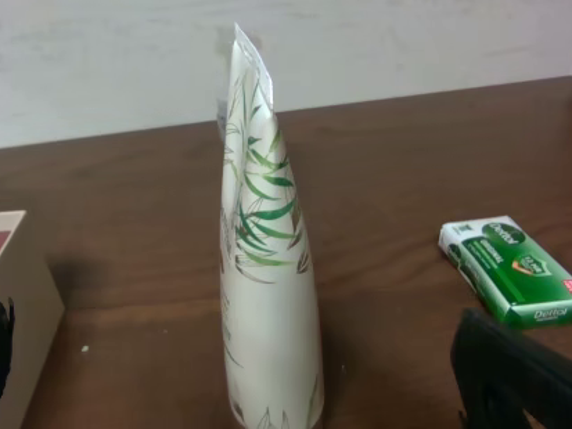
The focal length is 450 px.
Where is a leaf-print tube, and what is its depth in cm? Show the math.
Location: (269, 296)
Edges: (221, 231), (303, 225)
Size in pixels = sqrt((303 - 221)^2 + (231 - 225)^2) = 82 px
True size ≈ 3.2 cm
Depth = focal length * true size / size in pixels = 450 * 3.2 / 82 = 17.6 cm
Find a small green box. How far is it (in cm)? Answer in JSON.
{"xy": [531, 292], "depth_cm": 27.4}
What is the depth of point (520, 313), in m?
0.269
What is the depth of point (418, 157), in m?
0.480
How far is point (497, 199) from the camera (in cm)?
40.1
